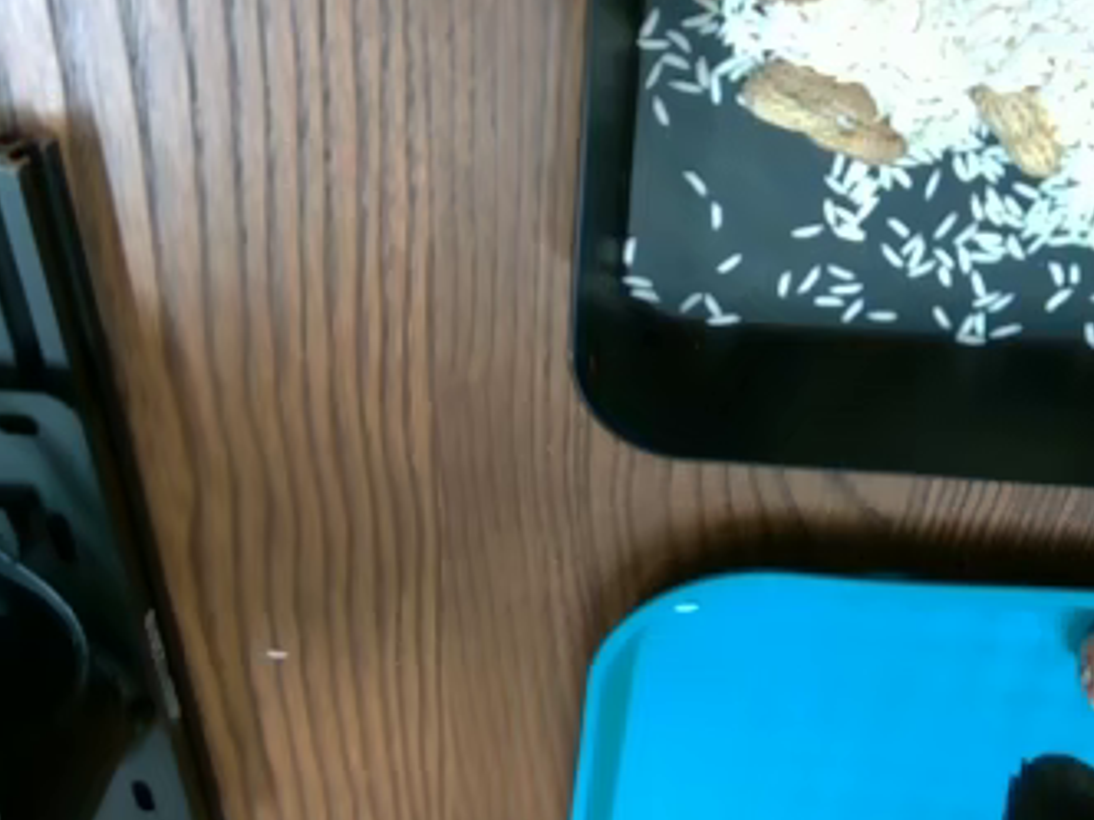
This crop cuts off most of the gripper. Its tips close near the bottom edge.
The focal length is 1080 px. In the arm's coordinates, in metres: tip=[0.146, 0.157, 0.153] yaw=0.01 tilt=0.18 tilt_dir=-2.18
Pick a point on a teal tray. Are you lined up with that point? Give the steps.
Teal tray: at (818, 716)
Where the gripper would land: (563, 229)
Error right in the picture ≈ 0.081 m
Error up in the picture ≈ -0.169 m
Picture right, in the arm's axes = (cos(yaw), sin(yaw)) = (cos(0.01), sin(0.01)) = (1.000, 0.010)
Picture up, in the arm's axes = (-sin(yaw), cos(yaw)) = (-0.010, 1.000)
Move = error right × picture right + error up × picture up = 0.081 × (1.000, 0.010) + (-0.169) × (-0.010, 1.000) = (0.083, -0.168) m
Goal = tip + move = (0.146, 0.157) + (0.083, -0.168) = (0.229, -0.011) m
Length of the move = √(0.083² + (-0.168)²) = 0.187 m
Lined up (within 0.02 m)? 0.187 ≥ 0.02, so no
